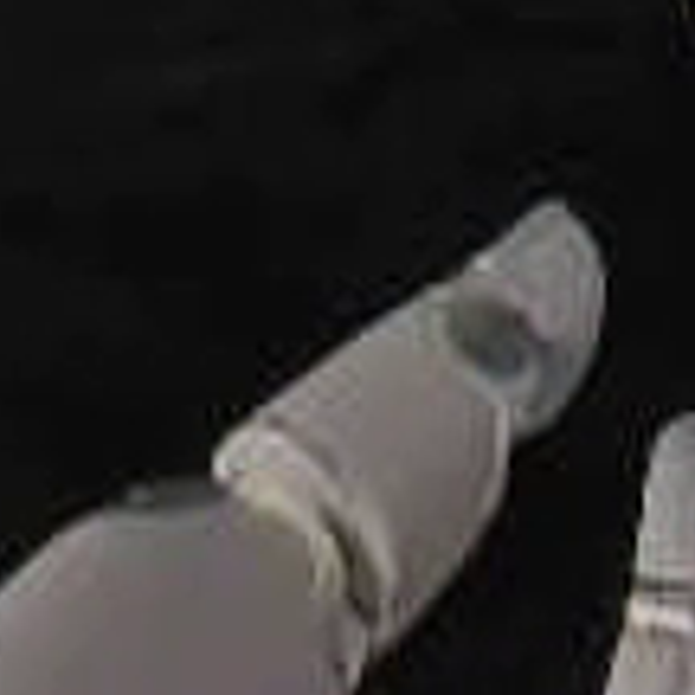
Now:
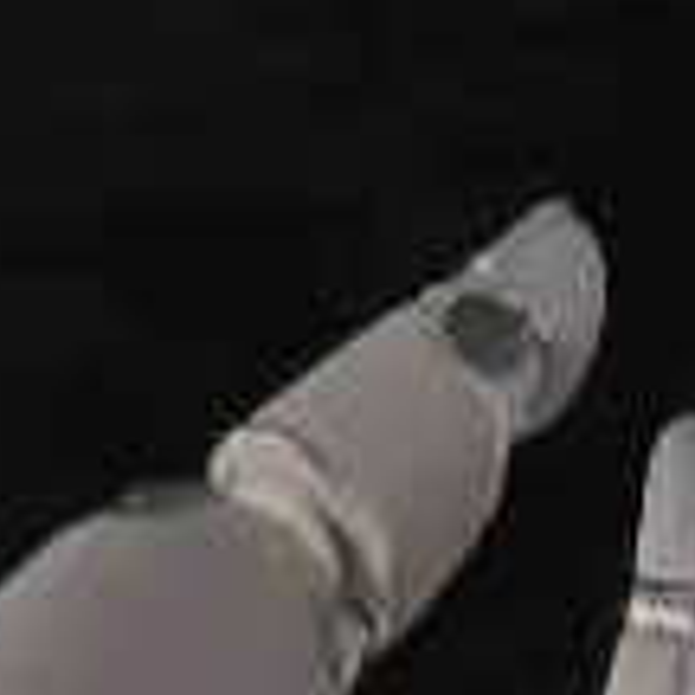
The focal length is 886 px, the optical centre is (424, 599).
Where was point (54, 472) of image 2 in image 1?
[54, 468]
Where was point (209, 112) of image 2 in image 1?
[219, 108]
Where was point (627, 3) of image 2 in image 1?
[634, 10]
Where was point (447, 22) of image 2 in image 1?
[455, 25]
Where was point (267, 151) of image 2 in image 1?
[276, 149]
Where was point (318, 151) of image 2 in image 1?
[327, 150]
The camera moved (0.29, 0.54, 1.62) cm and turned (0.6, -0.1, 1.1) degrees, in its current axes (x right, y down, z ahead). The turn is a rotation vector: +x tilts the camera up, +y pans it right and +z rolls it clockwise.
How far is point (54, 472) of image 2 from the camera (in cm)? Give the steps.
Match in image 1: (54, 468)
Lens distortion: too large to triangulate
Depth ~ 80.0 cm
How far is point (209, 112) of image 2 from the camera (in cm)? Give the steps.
Match in image 1: (219, 108)
Lens distortion: too large to triangulate
Depth ~ 92.9 cm
